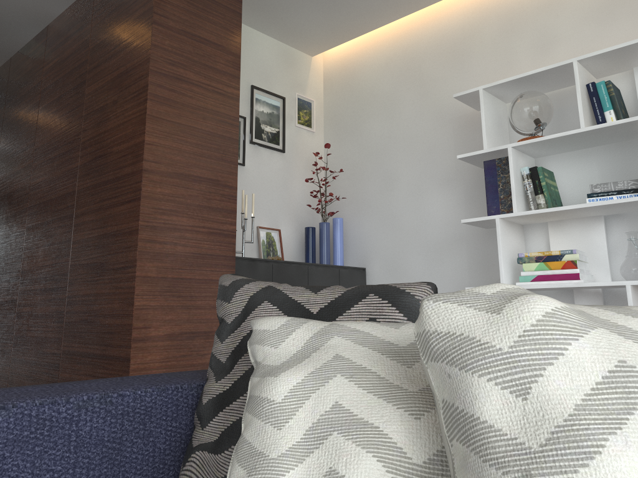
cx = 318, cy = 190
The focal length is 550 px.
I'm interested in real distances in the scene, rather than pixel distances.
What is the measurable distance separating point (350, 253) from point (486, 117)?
1.38 metres

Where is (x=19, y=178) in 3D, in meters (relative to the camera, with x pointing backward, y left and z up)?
(-3.65, 1.99, 0.08)

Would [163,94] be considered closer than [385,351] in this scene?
No

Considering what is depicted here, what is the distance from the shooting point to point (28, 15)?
364 centimetres

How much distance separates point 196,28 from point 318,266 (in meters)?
1.55

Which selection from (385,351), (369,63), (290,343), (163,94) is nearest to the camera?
(385,351)

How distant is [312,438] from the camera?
617mm

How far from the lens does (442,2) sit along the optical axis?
3.64 meters

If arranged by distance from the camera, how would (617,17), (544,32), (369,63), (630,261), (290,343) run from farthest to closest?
(369,63) → (544,32) → (617,17) → (630,261) → (290,343)

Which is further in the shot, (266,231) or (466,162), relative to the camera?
(266,231)

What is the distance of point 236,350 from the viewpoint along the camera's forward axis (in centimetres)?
92

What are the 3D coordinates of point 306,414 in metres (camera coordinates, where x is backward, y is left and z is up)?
(-0.64, 0.01, -0.26)

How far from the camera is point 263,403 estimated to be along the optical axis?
0.67 metres

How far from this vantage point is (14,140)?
384 cm

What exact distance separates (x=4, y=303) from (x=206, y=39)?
213cm

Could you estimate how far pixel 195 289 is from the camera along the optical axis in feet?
8.68

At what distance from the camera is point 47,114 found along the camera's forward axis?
3.48 meters

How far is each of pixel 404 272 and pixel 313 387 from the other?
9.53ft

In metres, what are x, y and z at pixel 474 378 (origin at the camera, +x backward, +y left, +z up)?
(-0.52, -0.15, -0.18)

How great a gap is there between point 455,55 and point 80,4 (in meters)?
2.37

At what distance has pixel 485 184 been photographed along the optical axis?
117 inches

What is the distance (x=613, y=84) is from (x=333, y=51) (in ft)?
7.08

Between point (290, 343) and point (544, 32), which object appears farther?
point (544, 32)
